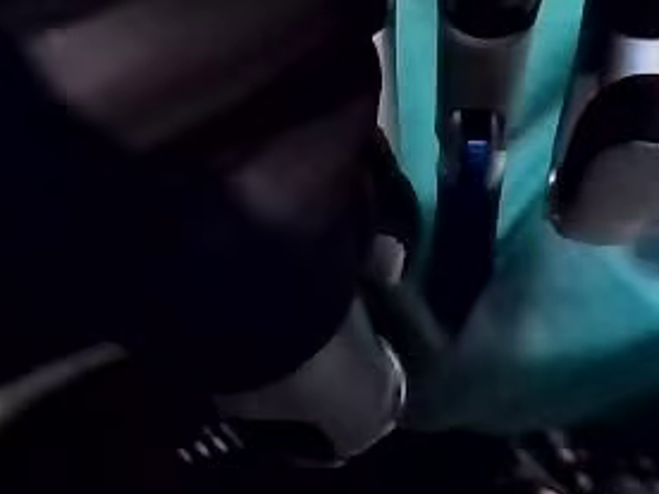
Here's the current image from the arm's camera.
Relative to the camera, the point at column 428, row 247 sits at a depth of 5 inches.
In camera coordinates, the point at column 617, row 151 has a depth of 4 inches.
From where the picture was taken, the point at column 650, row 208 is about 4 inches away.
The depth of the point at column 500, row 101 is 5 inches.
As far as I can tell, the point at column 631, row 132 is 4 inches from the camera.
Looking through the camera, the point at column 194, row 118 is about 2 inches away.
In this image, the depth of the point at column 497, row 161 is roughly 5 inches.
